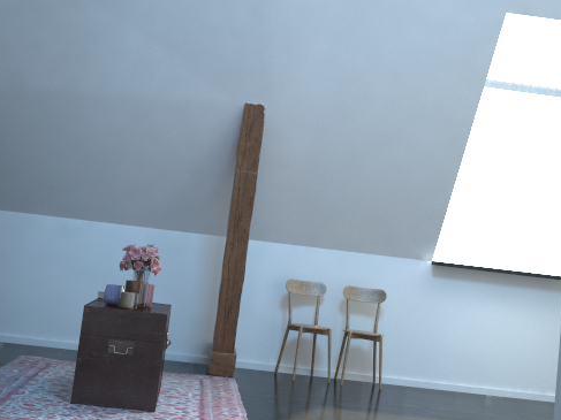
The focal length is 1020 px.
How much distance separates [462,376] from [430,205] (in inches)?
53.6

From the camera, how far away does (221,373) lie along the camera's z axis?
7.09 m

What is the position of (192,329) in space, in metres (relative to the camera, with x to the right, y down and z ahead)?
(-0.65, 0.89, 7.70)

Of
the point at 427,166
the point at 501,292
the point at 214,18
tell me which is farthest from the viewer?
the point at 501,292

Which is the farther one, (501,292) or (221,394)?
(501,292)

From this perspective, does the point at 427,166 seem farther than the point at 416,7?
Yes

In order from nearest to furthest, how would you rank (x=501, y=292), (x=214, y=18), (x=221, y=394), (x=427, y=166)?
1. (x=221, y=394)
2. (x=214, y=18)
3. (x=427, y=166)
4. (x=501, y=292)

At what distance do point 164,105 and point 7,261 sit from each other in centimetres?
174

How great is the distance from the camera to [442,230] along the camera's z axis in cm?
809

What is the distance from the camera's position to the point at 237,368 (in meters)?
7.65

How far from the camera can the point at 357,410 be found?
620cm

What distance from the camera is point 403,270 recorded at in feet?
25.8

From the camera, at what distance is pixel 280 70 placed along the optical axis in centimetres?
684

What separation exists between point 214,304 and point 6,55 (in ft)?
7.82

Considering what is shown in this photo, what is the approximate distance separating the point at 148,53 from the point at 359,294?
2.42 metres

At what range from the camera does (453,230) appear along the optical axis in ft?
79.2

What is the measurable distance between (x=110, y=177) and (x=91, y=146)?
292 millimetres

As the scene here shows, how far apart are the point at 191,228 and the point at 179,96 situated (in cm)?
117

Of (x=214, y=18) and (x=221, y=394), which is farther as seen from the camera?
(x=214, y=18)

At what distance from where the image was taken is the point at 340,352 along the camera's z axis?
7.65m

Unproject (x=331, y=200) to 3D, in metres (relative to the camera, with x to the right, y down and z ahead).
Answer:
(0.37, -0.07, 7.53)

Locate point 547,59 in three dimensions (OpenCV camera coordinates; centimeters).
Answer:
(205, -116, 777)

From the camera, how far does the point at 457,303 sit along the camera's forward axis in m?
7.88
